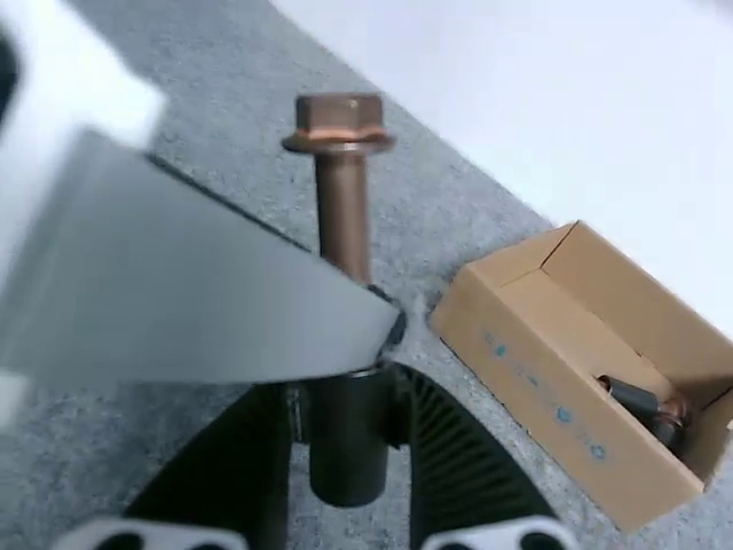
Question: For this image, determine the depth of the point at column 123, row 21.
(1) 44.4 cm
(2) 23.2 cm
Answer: 1

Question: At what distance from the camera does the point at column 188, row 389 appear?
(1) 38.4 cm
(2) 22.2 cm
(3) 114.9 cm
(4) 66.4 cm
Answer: 2

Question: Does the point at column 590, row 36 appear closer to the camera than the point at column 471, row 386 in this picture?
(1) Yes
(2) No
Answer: 2

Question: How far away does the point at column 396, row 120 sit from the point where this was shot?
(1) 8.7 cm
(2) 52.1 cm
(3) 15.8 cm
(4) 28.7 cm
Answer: 2

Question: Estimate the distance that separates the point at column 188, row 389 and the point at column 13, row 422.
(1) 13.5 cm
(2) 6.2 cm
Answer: 2

